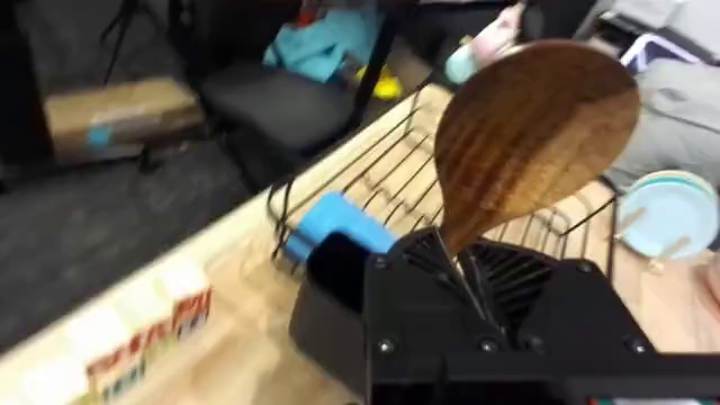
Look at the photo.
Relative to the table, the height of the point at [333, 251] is 0.112 m.
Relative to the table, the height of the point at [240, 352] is 0.000 m.
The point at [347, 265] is 0.101 m above the table.
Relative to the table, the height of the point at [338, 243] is 0.120 m.
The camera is 0.334 m above the table.
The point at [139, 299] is 0.059 m above the table.
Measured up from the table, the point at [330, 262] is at 0.099 m.
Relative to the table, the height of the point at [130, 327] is 0.060 m.
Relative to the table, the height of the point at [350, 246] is 0.121 m.
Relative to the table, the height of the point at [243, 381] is 0.000 m.
